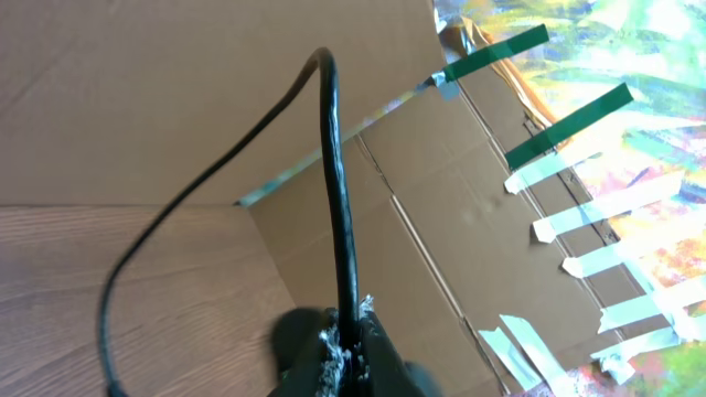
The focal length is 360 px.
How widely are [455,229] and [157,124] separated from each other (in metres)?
0.705

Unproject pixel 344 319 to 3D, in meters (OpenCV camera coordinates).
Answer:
(-0.003, 0.031, 0.091)

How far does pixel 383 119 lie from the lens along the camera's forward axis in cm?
101.9

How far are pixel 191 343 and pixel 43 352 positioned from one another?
255mm

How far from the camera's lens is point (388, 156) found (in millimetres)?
1010

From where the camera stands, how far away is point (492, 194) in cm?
89.0

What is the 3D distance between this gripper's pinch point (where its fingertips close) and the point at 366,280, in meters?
0.953

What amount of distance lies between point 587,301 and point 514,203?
26.8 centimetres

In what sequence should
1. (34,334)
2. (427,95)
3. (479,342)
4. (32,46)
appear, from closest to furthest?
(32,46) < (34,334) < (479,342) < (427,95)

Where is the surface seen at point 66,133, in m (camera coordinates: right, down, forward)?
(-0.415, -0.094, 0.511)

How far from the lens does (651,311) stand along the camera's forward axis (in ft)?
2.486

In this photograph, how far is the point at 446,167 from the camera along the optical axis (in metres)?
0.941

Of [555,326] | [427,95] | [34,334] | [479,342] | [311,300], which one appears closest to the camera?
[34,334]

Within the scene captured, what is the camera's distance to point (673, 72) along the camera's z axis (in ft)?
2.514

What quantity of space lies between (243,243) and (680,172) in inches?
42.46

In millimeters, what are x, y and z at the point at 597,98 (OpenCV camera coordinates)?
(554, -229, 810)

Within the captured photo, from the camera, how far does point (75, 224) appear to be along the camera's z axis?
0.657 meters

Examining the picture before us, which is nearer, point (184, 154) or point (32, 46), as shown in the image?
point (32, 46)

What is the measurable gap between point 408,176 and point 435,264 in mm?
243

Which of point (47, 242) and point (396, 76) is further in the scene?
point (396, 76)

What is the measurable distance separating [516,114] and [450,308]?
20.20 inches

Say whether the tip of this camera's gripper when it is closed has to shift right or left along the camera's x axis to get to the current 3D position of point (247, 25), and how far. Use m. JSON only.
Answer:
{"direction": "left", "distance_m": 0.148}

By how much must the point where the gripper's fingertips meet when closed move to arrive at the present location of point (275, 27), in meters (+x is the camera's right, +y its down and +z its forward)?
(-0.115, -0.286, 0.428)

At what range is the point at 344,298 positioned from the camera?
0.094 meters

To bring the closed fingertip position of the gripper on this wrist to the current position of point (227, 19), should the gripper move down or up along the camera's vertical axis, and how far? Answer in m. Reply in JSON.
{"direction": "up", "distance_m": 0.271}

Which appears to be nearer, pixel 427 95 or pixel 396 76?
pixel 396 76

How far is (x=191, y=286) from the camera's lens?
80.9 cm
